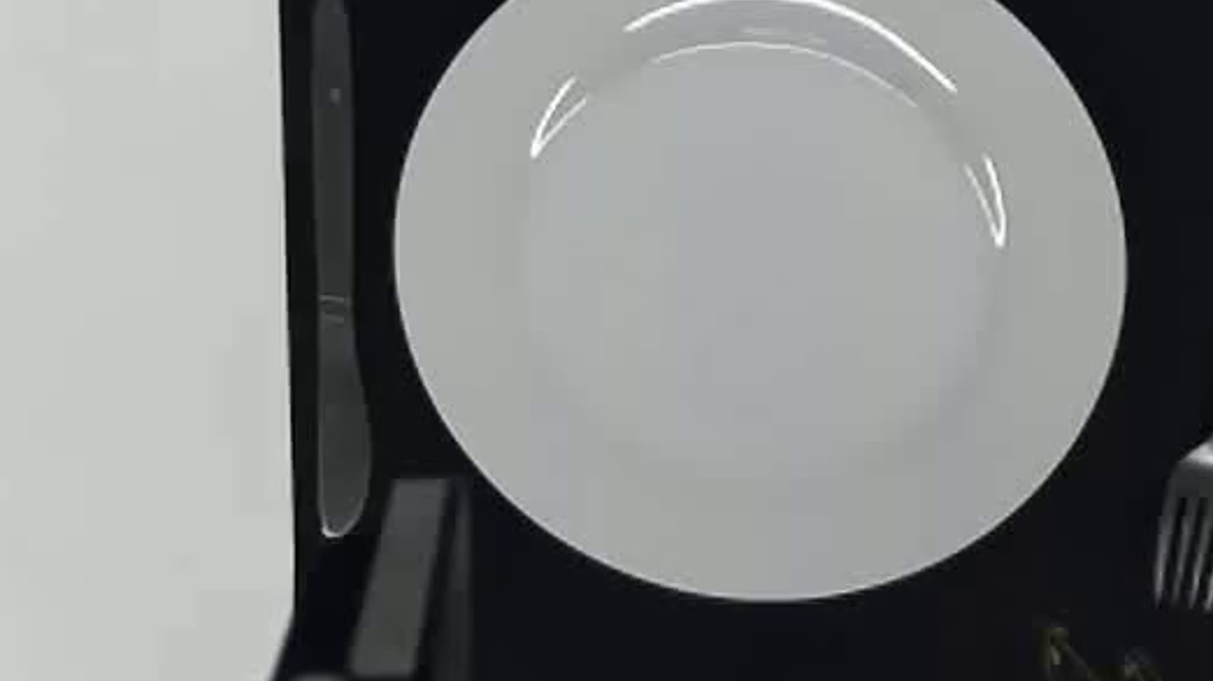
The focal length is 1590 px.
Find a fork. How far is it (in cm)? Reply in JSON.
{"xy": [1209, 472], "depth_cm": 53.8}
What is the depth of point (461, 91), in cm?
51.7
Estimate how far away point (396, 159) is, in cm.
55.5
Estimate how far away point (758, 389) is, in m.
0.551
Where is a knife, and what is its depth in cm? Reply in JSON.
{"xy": [340, 391], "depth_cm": 59.7}
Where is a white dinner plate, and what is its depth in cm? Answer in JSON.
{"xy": [763, 201], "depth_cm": 52.5}
